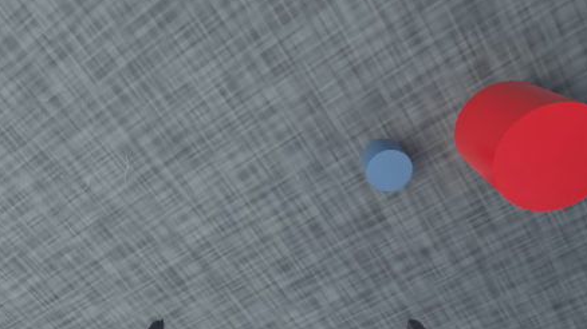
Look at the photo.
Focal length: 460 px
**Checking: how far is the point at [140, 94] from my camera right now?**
~253mm

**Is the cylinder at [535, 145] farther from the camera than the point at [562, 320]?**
No

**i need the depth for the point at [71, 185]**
~271mm

